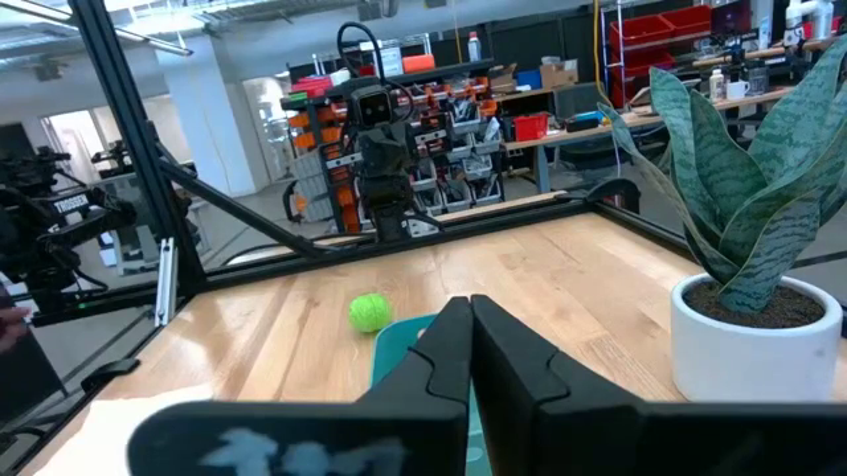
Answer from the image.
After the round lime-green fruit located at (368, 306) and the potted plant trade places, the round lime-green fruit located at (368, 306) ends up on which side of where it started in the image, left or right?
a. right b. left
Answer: a. right
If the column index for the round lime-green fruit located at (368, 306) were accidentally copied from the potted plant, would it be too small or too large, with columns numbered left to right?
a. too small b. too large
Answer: b. too large
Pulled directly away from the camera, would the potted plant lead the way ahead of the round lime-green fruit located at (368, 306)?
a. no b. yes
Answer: a. no
